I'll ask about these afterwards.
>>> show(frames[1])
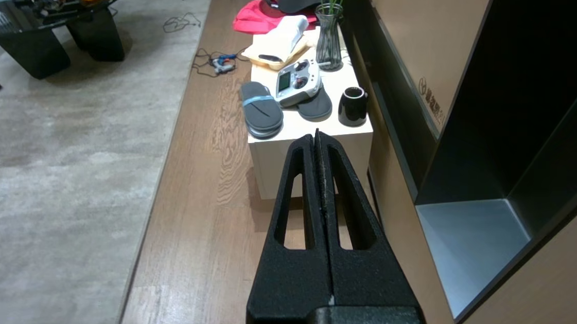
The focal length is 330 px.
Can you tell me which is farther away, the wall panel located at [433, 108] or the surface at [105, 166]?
surface at [105, 166]
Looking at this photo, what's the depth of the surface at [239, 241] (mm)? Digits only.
1228
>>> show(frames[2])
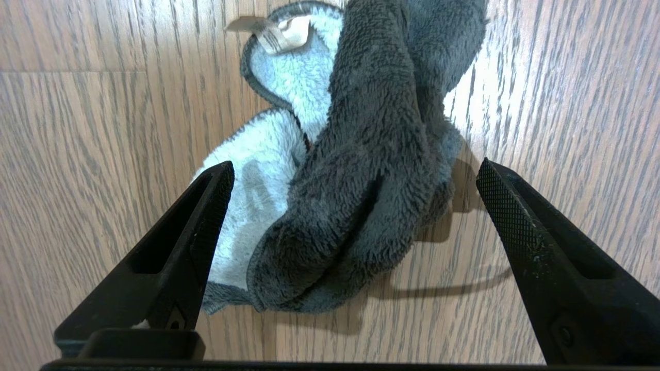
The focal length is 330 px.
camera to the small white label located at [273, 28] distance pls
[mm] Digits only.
152
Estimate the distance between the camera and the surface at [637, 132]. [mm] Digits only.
165
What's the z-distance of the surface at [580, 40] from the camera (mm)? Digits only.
154
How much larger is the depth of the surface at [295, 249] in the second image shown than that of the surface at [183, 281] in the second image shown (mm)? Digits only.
46
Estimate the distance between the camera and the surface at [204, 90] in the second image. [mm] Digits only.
183
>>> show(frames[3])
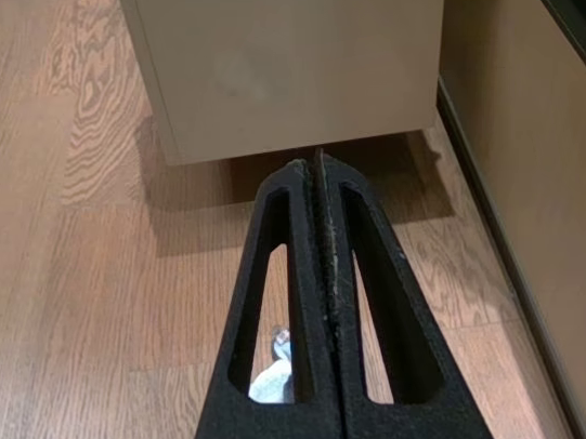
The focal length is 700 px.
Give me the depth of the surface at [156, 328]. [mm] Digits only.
921
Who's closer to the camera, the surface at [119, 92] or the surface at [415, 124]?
surface at [415, 124]
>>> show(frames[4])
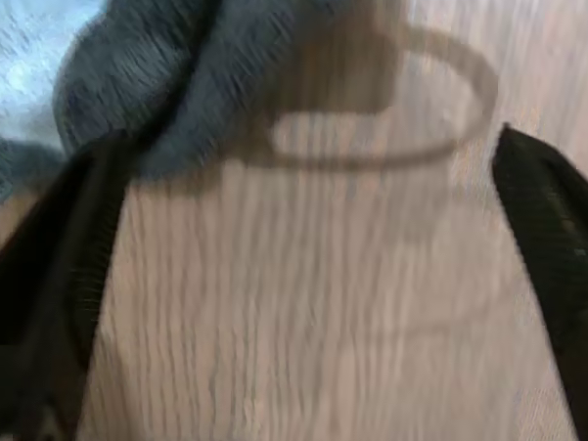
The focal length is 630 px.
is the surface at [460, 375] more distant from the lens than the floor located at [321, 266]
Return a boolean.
true
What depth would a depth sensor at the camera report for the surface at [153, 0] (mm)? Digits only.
152
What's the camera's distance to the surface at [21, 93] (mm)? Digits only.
203
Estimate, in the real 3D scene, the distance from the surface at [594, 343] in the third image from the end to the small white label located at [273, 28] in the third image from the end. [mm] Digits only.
156
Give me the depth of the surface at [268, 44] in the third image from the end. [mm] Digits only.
156
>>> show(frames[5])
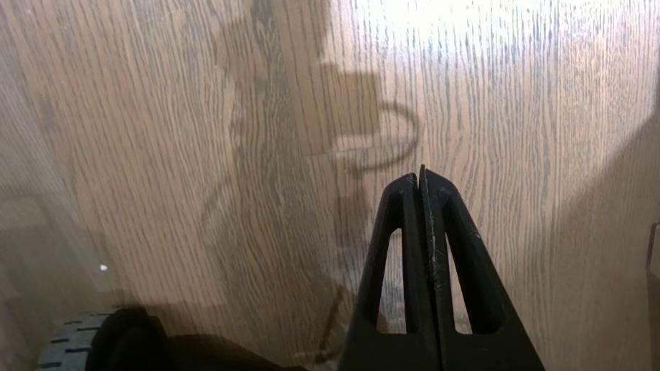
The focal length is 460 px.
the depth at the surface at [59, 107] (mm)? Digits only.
483
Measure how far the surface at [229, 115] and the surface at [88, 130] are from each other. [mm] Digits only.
143
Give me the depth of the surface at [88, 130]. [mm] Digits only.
489
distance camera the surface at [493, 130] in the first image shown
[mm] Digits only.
727
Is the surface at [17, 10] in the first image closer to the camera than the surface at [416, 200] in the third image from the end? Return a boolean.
false
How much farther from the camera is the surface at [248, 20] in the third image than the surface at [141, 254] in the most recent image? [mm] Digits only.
284
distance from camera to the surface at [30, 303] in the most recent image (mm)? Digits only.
576
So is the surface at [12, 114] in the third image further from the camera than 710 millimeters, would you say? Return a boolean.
true
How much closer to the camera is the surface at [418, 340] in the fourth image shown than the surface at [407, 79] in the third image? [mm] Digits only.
607
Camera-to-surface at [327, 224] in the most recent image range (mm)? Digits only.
505
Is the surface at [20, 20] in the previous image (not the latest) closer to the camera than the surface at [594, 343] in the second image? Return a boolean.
false
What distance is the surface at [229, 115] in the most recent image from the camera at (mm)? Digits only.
471
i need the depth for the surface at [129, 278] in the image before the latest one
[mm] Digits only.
287
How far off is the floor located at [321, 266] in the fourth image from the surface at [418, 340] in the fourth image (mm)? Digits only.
68
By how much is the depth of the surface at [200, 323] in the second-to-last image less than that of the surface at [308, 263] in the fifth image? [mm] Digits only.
222
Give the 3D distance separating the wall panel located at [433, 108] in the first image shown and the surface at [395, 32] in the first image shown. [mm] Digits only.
315
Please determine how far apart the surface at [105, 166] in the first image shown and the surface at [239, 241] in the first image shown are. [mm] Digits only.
781
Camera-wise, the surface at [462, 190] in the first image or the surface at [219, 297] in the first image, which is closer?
surface at [462, 190] in the first image
